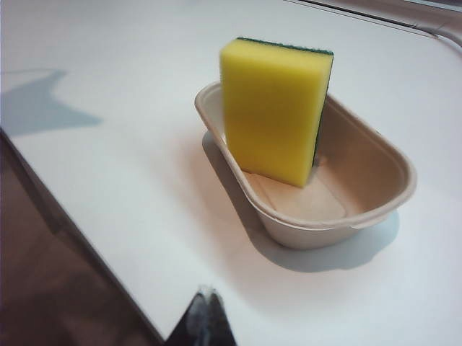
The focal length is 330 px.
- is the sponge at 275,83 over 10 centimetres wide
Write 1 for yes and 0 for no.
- 0
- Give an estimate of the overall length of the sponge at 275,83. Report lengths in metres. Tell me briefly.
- End to end, the sponge at 275,83 spans about 0.102 metres.
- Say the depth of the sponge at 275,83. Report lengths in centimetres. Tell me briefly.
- The sponge at 275,83 lies at roughly 21.0 centimetres from the camera.
